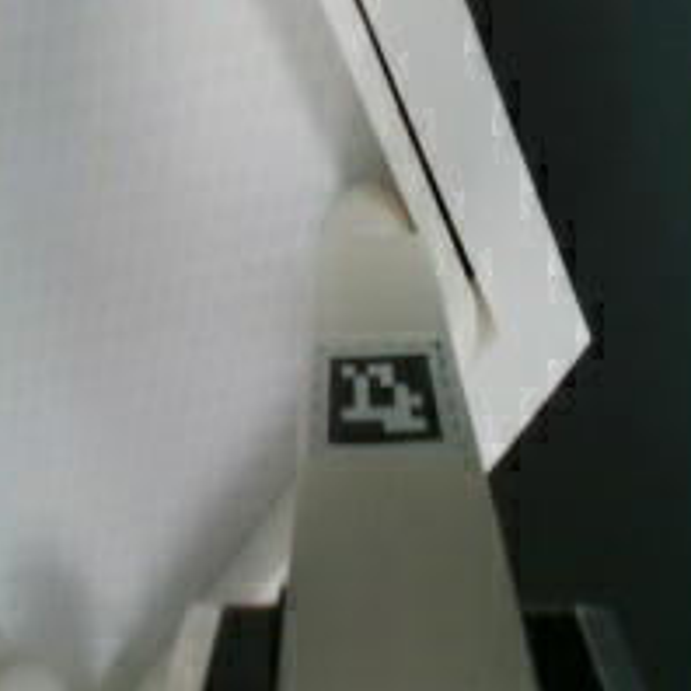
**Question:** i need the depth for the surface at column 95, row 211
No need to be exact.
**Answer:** 0.18 meters

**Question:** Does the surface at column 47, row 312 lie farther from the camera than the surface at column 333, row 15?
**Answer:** yes

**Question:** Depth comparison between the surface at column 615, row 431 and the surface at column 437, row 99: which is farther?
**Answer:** the surface at column 615, row 431

